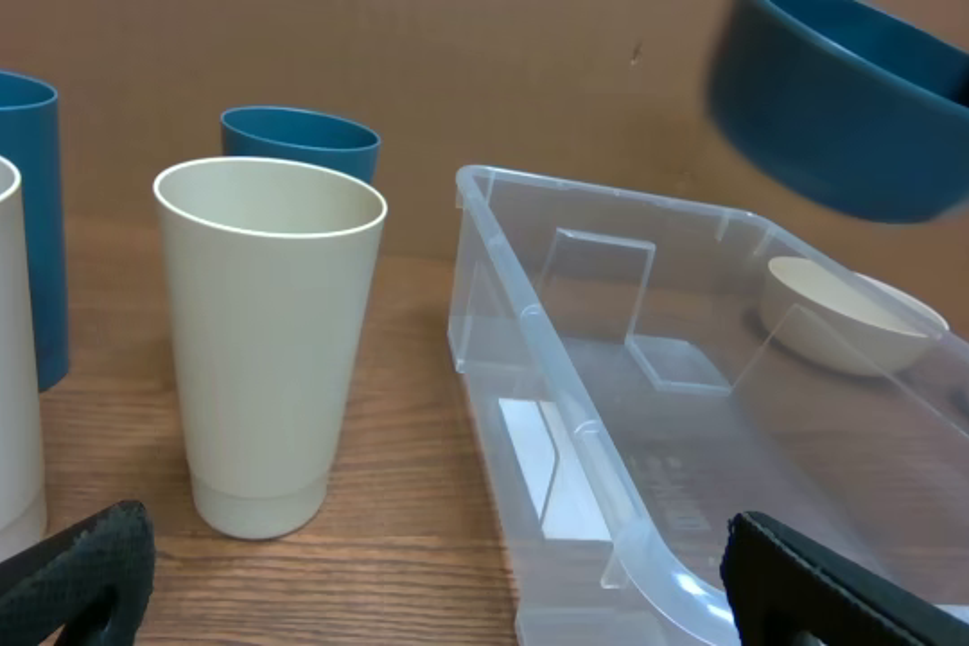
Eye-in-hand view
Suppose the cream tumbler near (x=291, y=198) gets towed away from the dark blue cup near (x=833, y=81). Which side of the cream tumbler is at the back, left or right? Right.
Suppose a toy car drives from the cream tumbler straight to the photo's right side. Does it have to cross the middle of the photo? Yes.
